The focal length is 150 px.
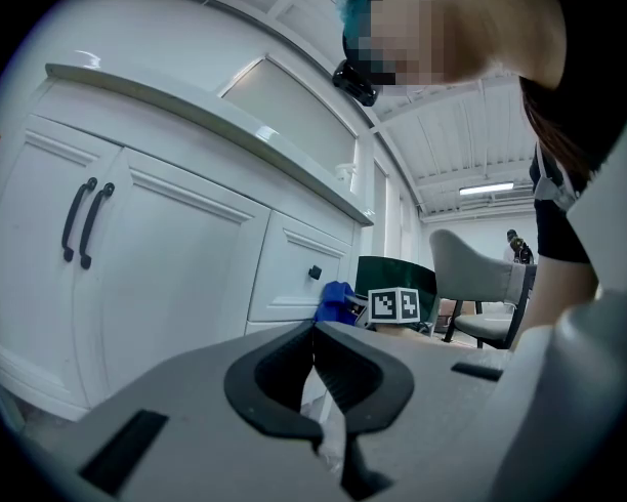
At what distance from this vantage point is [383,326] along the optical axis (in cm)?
27.0

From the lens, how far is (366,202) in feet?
5.117

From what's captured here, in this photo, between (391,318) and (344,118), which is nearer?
(391,318)

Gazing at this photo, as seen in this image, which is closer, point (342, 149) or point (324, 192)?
point (324, 192)

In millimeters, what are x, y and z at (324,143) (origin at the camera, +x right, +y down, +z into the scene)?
(111, -1071, 1358)

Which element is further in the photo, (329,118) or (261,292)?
(329,118)

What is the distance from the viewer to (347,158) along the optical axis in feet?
5.368

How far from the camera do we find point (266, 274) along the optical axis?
28.2 centimetres

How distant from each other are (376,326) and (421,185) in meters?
3.372

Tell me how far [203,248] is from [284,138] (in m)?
0.257

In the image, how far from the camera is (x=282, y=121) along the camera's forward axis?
1.021 m

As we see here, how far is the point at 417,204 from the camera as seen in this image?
312.9cm

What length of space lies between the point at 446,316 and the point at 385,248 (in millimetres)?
1440

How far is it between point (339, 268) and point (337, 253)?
0.149 feet

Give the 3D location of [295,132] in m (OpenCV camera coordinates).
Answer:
(-0.149, -1.006, 1.113)

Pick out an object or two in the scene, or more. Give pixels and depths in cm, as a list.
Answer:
- cloth (336,300): 35.9 cm

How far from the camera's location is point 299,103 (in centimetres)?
113.6

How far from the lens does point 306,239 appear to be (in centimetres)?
34.9
